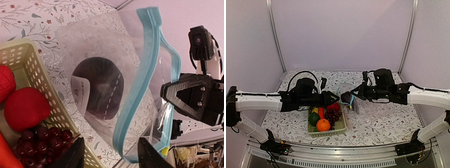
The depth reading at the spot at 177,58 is 0.126 m.
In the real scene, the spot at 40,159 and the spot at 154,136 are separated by 0.162 m, point to point.
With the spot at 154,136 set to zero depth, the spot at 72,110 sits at 0.138 m.
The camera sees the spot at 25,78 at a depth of 0.208 m.
